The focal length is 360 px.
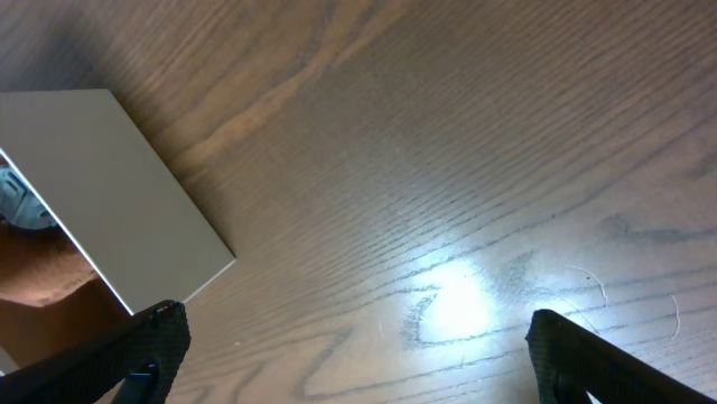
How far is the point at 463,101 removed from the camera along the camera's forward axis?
0.772ft

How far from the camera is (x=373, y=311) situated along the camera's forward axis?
11.98 inches

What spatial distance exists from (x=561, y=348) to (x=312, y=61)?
0.23 m

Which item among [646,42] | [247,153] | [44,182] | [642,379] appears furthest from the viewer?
[247,153]

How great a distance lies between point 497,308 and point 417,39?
0.20 meters

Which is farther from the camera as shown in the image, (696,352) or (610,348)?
(696,352)

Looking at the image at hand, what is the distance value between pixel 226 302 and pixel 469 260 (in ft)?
0.75

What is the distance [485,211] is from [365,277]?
4.25 inches

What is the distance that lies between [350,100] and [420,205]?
9.1cm

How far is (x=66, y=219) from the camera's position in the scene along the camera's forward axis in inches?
8.91

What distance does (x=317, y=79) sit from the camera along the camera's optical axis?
0.842 feet

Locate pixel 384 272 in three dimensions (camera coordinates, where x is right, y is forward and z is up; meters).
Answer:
(0.024, 0.290, -0.057)

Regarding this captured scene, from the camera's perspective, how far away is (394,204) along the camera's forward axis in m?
0.27

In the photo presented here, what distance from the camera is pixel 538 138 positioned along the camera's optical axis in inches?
9.05

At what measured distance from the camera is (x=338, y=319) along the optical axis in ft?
1.04

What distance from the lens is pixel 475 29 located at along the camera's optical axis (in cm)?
22.1

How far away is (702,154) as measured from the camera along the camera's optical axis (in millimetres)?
209

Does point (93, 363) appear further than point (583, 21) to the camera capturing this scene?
No

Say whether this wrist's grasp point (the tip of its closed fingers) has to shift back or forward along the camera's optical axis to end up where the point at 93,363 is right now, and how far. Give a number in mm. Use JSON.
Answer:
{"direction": "back", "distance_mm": 29}

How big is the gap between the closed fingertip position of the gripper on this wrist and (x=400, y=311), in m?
0.21

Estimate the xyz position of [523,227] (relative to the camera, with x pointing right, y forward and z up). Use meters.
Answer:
(0.116, 0.249, -0.018)

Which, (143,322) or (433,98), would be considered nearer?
(143,322)

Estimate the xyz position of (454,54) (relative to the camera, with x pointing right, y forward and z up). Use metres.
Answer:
(0.063, 0.229, 0.092)

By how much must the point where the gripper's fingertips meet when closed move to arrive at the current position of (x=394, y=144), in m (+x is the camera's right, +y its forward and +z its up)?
(0.028, 0.161, 0.074)

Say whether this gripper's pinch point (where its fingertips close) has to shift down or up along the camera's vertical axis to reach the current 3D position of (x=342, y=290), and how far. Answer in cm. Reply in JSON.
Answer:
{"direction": "down", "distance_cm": 4.0}

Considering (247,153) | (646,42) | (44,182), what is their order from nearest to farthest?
(646,42), (44,182), (247,153)

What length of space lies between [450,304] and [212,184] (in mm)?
220
